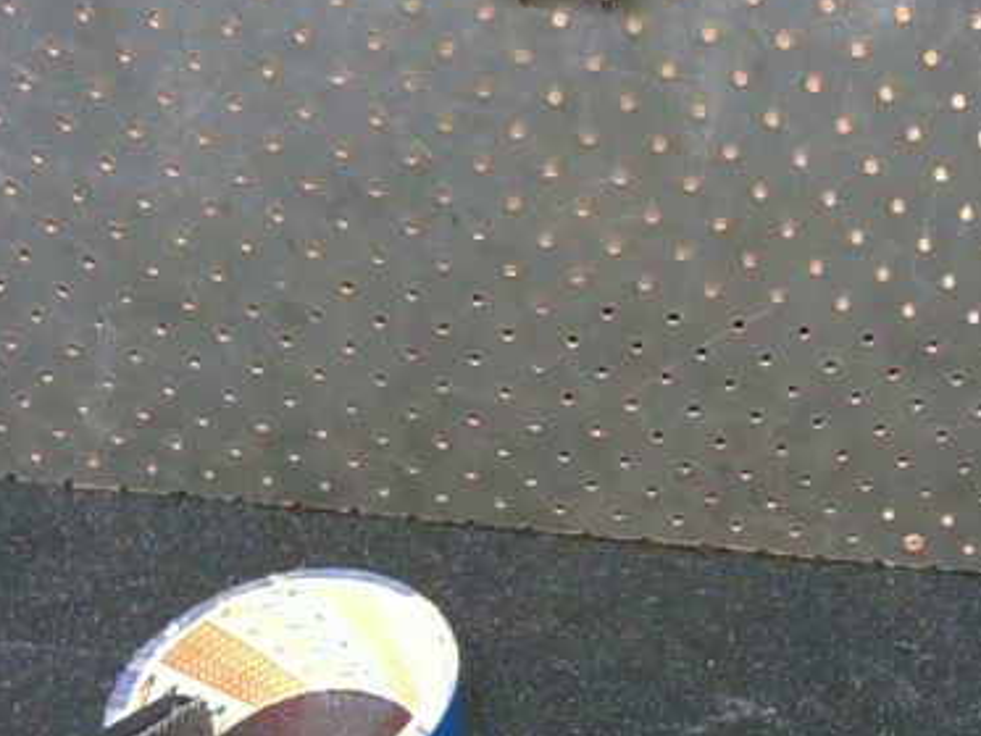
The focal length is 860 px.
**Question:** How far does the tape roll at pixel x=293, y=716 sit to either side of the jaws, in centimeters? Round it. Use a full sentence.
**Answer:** Lining my fingers up with the tape roll at pixel x=293, y=716 takes a sideways move of 11cm left.

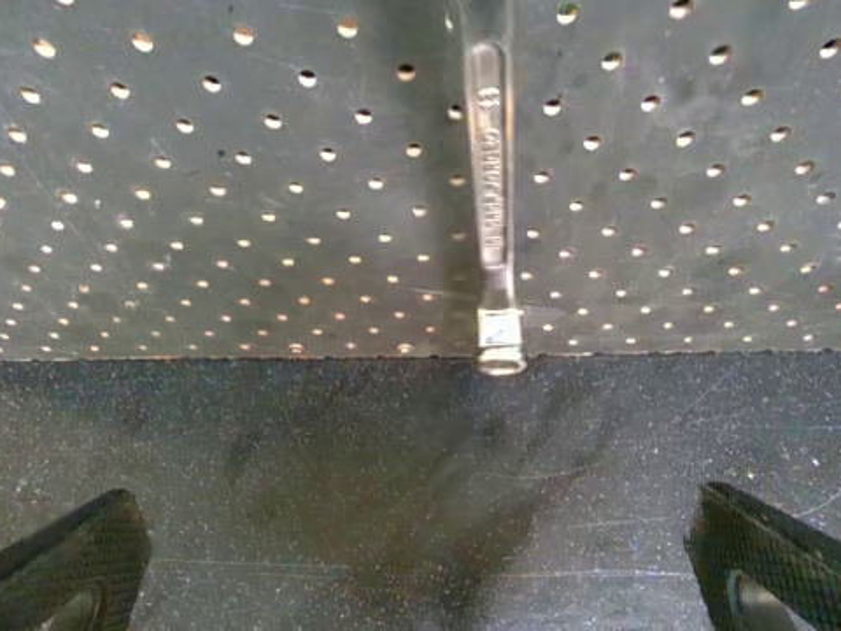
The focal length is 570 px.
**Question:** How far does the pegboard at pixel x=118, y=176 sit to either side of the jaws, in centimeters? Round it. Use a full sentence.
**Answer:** Lining my fingers up with the pegboard at pixel x=118, y=176 takes a sideways move of 10cm left.

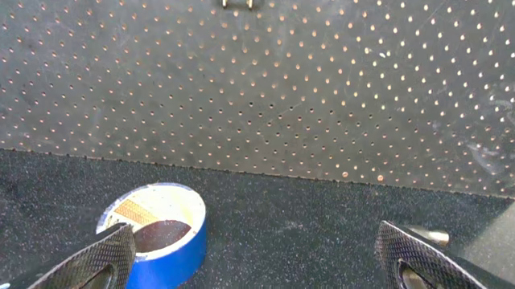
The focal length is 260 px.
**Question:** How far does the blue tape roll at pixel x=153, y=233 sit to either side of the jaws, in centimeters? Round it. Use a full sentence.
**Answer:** Lining my fingers up with the blue tape roll at pixel x=153, y=233 takes a sideways move of 11cm left.

